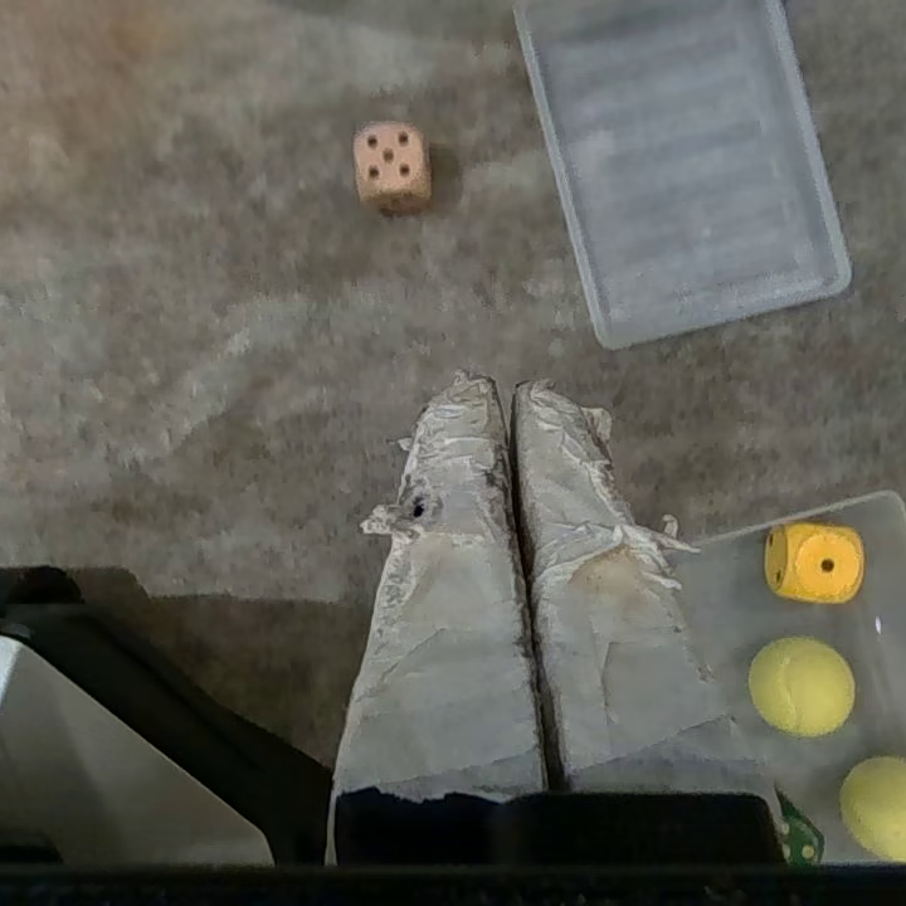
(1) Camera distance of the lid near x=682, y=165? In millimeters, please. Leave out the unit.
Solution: 589
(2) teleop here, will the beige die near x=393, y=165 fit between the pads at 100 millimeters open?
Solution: yes
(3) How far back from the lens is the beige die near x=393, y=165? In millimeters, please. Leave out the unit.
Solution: 559
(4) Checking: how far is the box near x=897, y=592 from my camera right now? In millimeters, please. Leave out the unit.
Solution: 530
